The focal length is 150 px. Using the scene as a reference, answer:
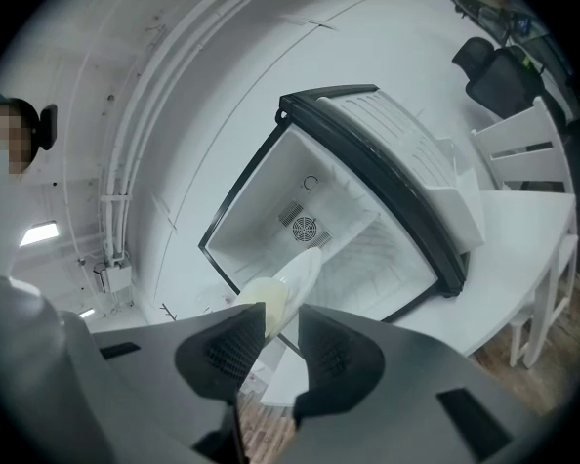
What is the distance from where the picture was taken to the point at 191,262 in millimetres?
1429

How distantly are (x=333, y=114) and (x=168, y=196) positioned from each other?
193.1 cm

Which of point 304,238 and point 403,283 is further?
point 304,238

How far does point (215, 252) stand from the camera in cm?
38.1

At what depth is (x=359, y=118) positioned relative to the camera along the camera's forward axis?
0.737 feet

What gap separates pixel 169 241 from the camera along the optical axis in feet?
5.007

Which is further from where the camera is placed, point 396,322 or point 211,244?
point 211,244

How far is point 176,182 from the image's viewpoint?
130.9cm

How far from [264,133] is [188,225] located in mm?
1150

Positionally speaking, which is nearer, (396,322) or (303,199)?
(396,322)

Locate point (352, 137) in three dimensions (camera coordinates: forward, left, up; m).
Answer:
(0.184, -0.091, 0.137)

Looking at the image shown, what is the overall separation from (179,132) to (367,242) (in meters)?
1.990

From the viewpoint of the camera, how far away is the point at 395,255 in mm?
372

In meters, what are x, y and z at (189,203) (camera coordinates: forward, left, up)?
(1.282, 1.000, 0.285)

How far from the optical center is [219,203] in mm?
1156

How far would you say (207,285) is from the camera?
1411 millimetres

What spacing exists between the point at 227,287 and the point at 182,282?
0.823 metres

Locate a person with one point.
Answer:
[13, 126]
